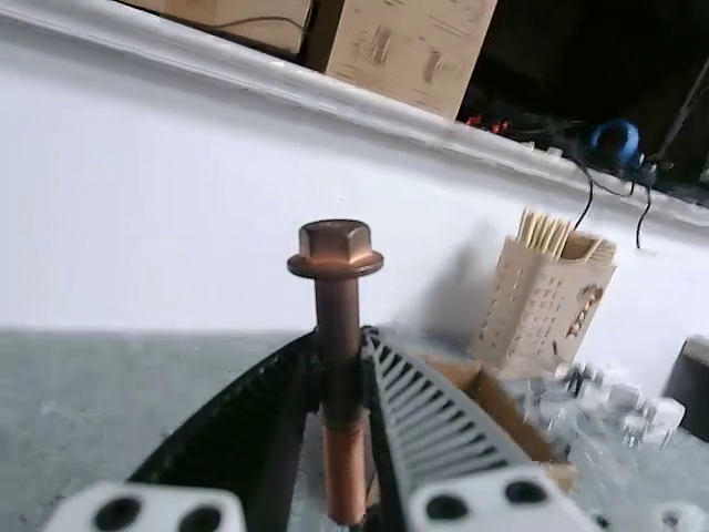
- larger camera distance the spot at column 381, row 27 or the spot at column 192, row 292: the spot at column 381, row 27
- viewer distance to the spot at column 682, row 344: 123 cm
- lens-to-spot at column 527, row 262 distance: 67 cm
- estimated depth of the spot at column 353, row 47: 55 cm
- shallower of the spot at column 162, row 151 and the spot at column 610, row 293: the spot at column 162, row 151
